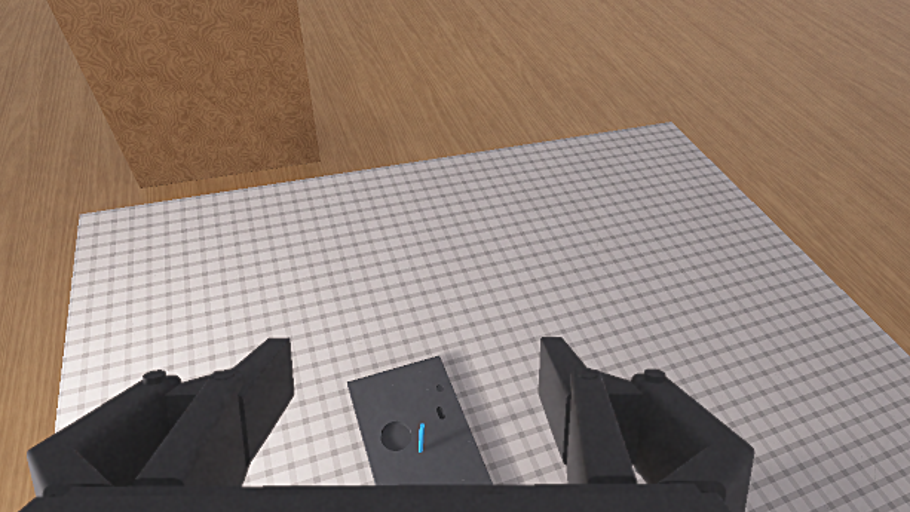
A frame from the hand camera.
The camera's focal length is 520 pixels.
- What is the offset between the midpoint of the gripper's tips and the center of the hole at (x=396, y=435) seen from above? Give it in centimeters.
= 15
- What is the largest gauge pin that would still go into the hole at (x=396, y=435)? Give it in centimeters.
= 3
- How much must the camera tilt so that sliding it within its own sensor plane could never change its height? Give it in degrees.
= 42
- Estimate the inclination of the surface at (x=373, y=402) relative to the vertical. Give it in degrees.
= 90
